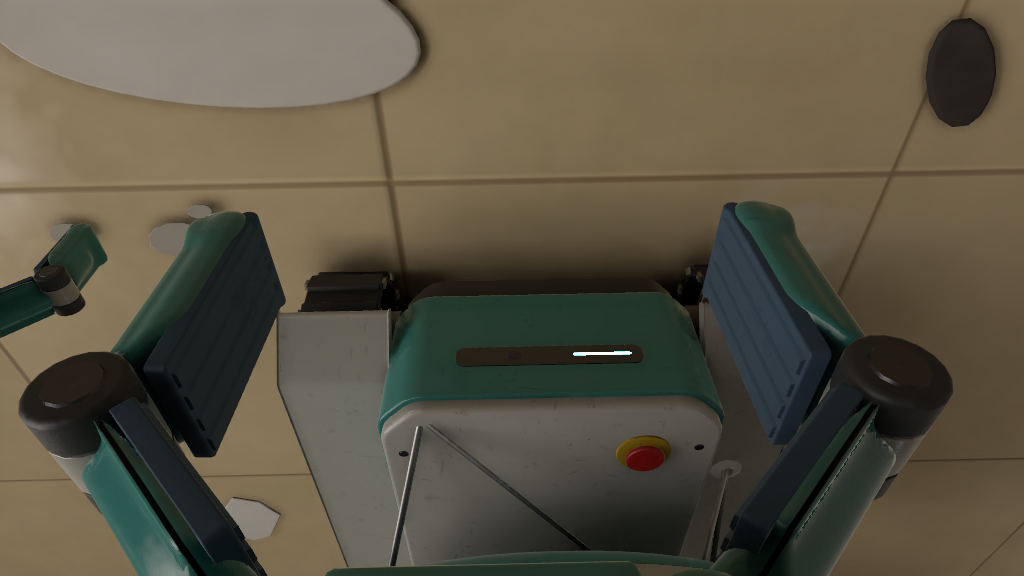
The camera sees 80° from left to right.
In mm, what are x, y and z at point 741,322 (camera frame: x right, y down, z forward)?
(45, 7, 120)

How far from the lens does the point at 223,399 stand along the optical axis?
113 millimetres

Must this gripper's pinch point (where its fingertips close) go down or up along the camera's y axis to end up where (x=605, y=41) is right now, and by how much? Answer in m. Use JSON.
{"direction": "up", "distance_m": 0.202}

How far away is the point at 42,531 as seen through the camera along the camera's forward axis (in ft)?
3.35

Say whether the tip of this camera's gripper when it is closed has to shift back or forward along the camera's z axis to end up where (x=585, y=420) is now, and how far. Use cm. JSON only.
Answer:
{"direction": "forward", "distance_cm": 37.2}

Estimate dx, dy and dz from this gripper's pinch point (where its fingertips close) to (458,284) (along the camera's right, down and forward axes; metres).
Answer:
(-0.050, 0.005, 0.491)

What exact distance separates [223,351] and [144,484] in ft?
0.12

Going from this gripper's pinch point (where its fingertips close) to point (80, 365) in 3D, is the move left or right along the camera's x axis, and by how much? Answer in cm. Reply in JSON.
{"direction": "left", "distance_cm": 6.1}

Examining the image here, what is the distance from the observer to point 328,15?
499mm

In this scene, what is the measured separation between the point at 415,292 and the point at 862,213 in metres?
0.49

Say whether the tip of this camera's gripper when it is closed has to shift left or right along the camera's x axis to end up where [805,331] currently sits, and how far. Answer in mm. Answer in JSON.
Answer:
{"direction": "right", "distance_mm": 51}

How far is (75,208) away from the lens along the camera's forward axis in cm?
62.1

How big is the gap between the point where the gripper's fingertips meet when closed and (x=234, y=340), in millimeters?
55

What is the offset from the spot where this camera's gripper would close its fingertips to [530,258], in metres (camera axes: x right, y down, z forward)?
(0.024, -0.024, 0.537)

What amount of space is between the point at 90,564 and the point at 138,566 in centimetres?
132.0

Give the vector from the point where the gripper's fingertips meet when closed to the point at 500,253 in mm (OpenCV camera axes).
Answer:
(-8, -29, 532)

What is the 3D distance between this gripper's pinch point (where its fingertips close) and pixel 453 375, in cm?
39.7

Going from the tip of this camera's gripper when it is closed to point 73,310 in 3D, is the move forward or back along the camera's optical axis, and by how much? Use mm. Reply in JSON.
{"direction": "forward", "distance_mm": 204}

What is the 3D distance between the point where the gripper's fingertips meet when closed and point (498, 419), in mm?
387

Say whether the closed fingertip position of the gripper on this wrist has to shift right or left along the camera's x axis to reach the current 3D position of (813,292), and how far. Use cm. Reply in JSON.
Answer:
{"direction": "right", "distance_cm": 5.6}
